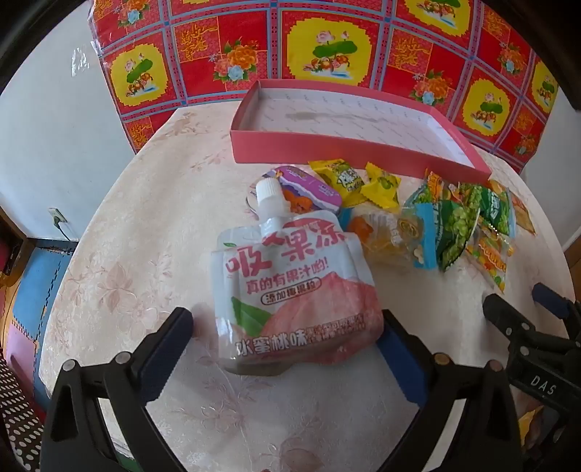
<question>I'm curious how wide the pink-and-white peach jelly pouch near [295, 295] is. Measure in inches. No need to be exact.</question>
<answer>Looks like 3 in.</answer>
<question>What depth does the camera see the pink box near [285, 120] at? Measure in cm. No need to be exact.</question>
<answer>That's 22 cm.</answer>
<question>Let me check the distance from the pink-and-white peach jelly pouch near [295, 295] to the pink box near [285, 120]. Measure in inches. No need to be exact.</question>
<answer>~8 in</answer>
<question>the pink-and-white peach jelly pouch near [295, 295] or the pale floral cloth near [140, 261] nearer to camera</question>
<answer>The pink-and-white peach jelly pouch, by the look of it.</answer>
